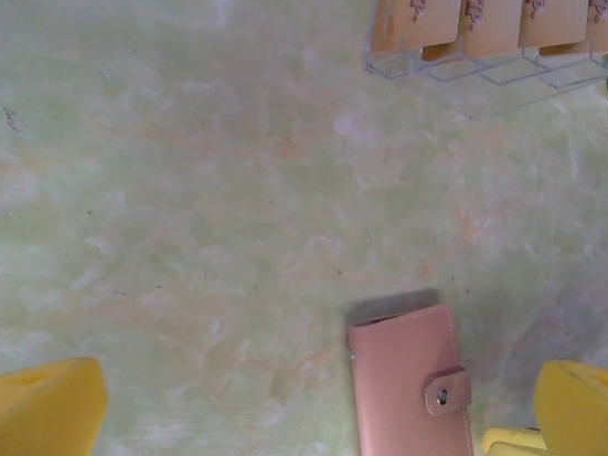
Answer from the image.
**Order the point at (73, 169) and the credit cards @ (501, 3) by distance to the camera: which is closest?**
point at (73, 169)

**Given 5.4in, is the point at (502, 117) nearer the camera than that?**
No.

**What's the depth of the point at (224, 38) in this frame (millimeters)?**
233

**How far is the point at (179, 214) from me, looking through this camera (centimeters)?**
22.0

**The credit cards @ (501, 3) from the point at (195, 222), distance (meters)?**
0.211

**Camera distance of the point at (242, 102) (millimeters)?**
237

